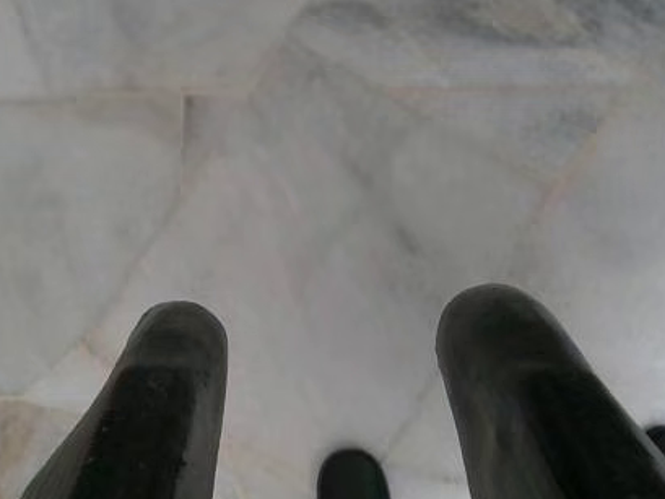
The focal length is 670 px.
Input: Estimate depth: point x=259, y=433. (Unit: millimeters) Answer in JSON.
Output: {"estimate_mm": 633}
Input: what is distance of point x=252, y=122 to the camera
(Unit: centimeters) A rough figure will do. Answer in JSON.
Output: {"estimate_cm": 68}
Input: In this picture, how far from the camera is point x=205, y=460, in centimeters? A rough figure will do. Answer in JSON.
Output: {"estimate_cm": 7}
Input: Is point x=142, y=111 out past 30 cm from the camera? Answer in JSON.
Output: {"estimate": true}
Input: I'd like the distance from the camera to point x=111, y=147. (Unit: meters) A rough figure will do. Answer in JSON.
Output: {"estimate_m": 0.68}
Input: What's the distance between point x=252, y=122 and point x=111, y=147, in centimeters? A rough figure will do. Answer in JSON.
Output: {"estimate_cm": 15}
